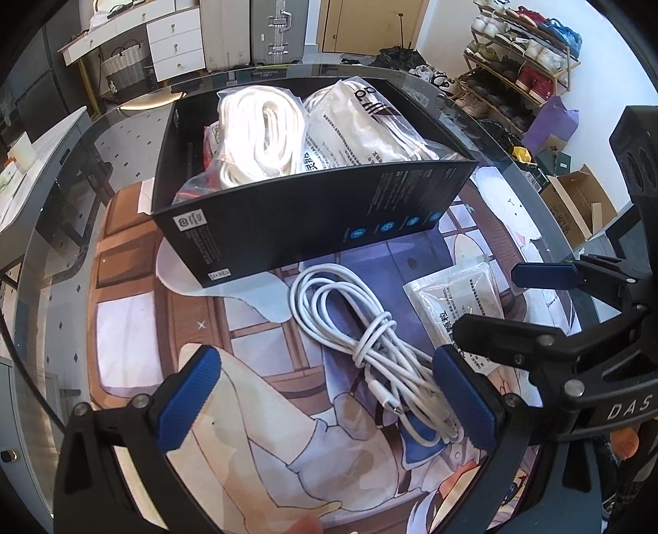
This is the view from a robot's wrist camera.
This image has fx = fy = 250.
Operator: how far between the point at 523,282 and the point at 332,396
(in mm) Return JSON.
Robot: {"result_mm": 157}
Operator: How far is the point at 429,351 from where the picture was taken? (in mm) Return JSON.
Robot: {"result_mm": 144}
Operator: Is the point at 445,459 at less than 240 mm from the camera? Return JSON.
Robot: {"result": true}
